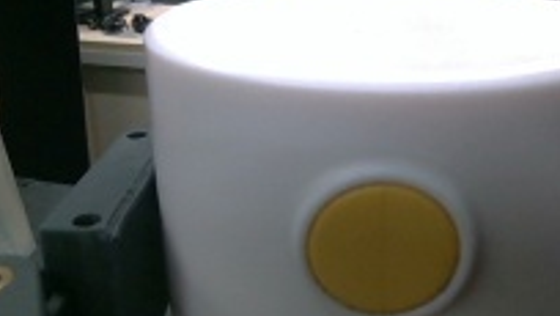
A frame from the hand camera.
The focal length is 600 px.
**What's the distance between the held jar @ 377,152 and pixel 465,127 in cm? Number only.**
1

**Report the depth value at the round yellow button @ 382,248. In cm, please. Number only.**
6

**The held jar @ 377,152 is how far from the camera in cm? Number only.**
6

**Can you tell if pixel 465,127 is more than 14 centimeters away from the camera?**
No

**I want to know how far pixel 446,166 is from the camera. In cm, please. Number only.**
6

